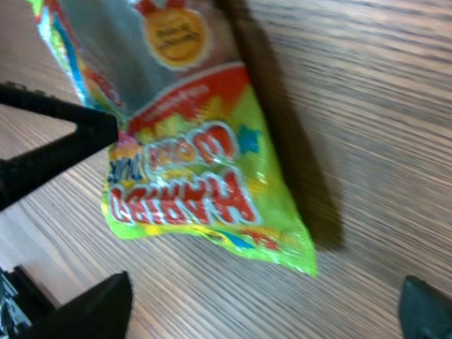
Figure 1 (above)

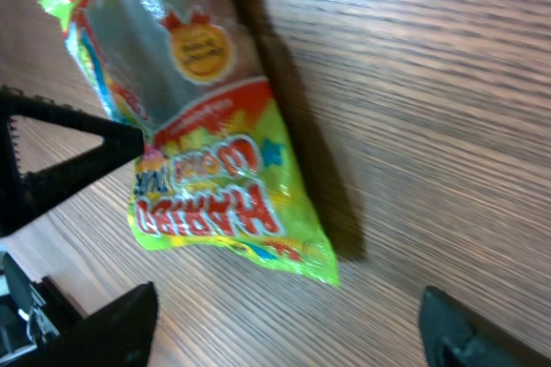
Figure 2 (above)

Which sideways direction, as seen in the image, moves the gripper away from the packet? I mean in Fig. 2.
Right
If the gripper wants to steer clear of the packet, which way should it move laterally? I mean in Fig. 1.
Right
